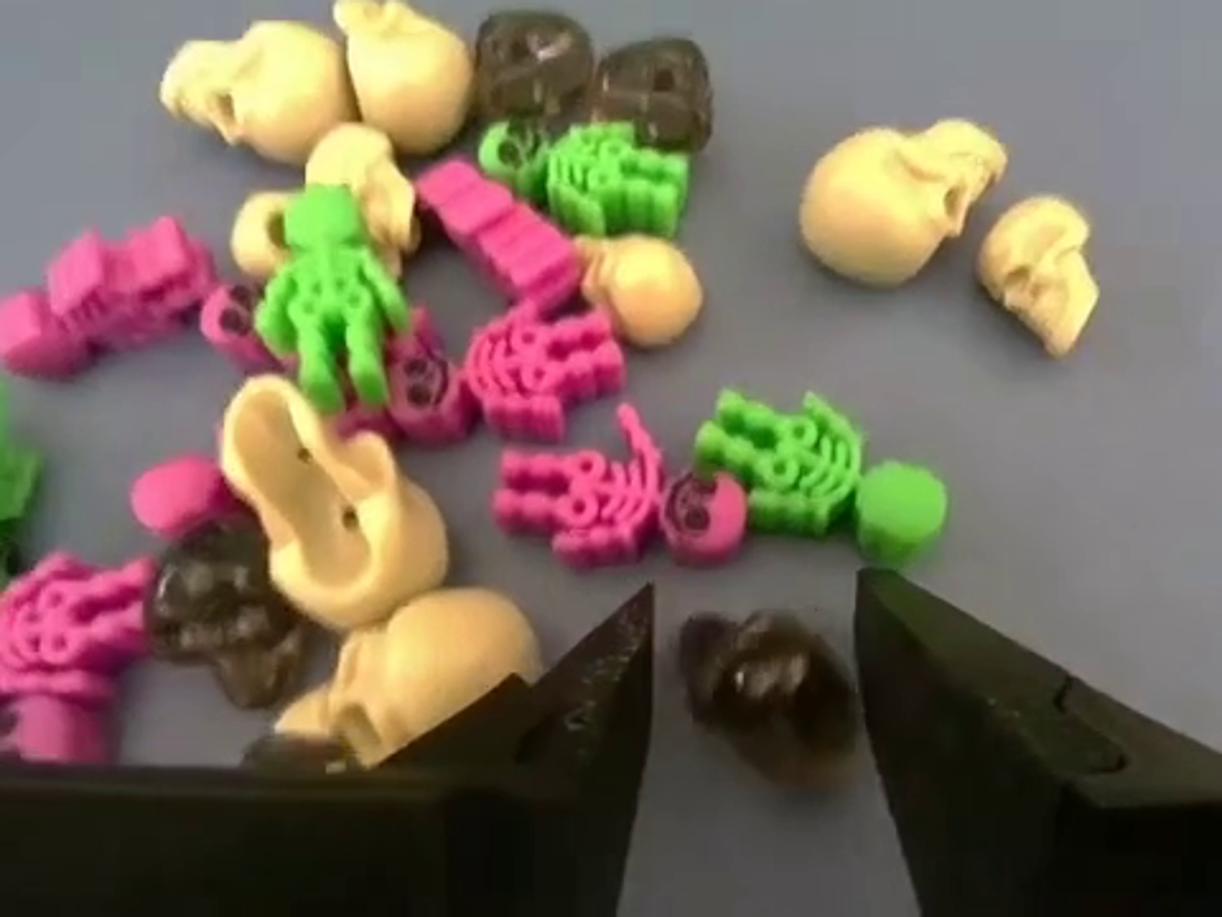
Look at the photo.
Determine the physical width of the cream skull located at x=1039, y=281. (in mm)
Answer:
about 19mm
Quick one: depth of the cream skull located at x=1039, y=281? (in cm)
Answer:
about 12.1cm
